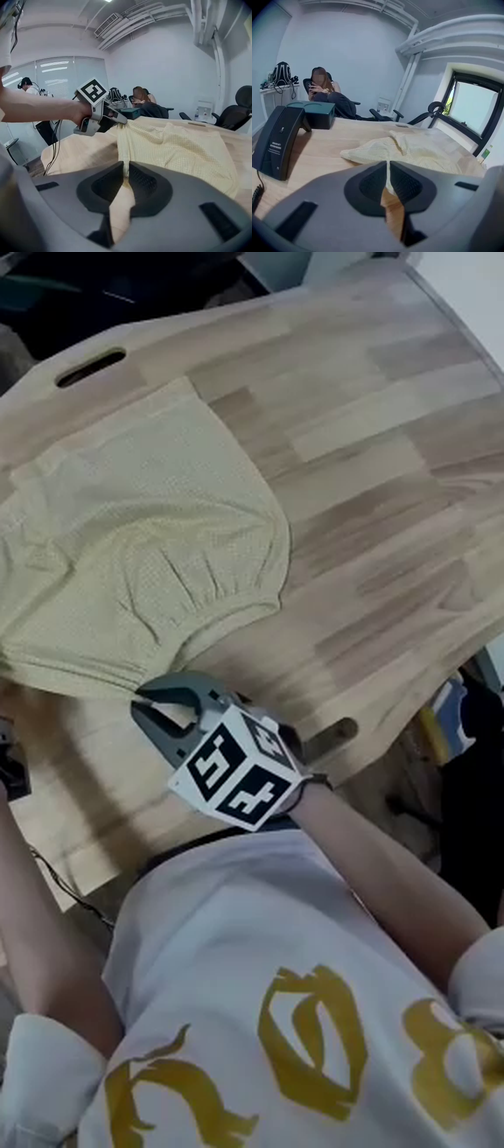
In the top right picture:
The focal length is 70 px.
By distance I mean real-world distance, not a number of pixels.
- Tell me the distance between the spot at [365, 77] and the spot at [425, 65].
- 1.317 m
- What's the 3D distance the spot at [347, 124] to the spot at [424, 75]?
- 1.658 m
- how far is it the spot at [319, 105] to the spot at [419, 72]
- 1.854 m
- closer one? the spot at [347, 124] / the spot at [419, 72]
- The spot at [347, 124]
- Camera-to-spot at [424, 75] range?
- 1.124 m
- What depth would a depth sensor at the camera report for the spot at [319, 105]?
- 0.287 m
